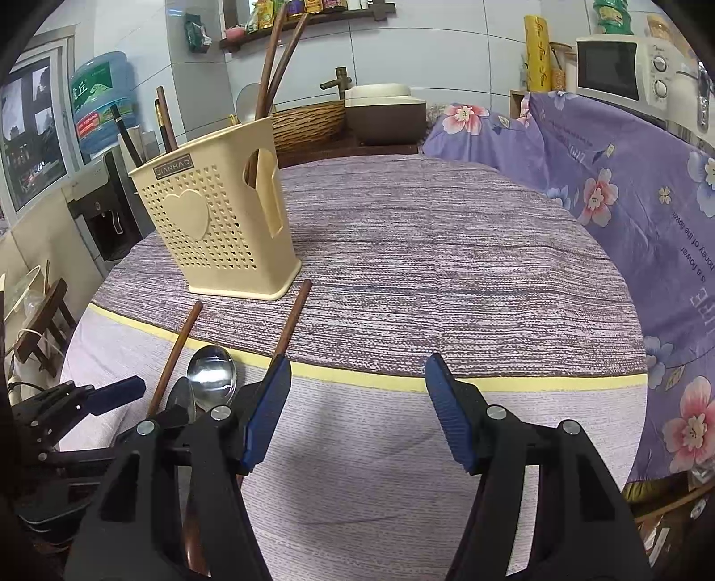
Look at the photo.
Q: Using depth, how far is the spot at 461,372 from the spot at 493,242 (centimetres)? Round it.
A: I'd say 17 cm.
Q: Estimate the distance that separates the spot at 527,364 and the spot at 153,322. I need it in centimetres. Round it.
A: Around 36 cm, point to point.
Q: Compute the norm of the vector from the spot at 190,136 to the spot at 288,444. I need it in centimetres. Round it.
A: ~108 cm
